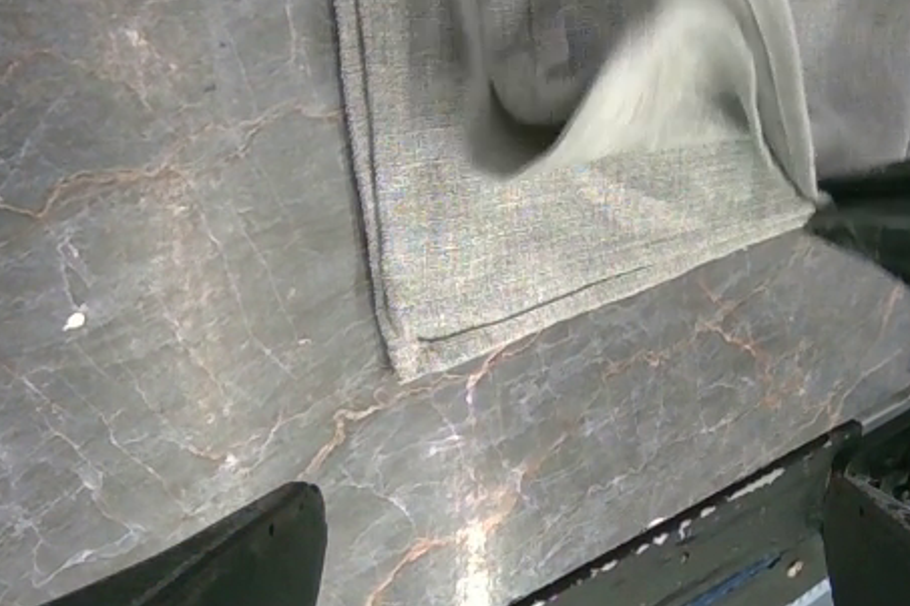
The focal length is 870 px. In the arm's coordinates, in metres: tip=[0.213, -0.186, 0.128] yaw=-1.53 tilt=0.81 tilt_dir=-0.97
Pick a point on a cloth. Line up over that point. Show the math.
Cloth: pixel (605, 111)
Going straight down, the gripper lands at: (267, 294)
Offset right in the image ≈ 0.120 m
Offset up in the image ≈ 0.032 m
Image right, in the arm's axes = (cos(yaw), sin(yaw)) = (cos(-1.53), sin(-1.53)) = (0.041, -0.999)
Image up, in the arm's axes = (-sin(yaw), cos(yaw)) = (0.999, 0.041)
Move = offset right * image right + offset up * image up = 0.120 * (0.041, -0.999) + 0.032 * (0.999, 0.041) = (0.037, -0.119) m
New position = tip + move = (0.213, -0.186) + (0.037, -0.119) = (0.250, -0.305) m
Length of the move = sqrt(0.037^2 + (-0.119)^2) = 0.125 m
Lined up before moving (within 0.02 m)? 0.125 >= 0.02, so no
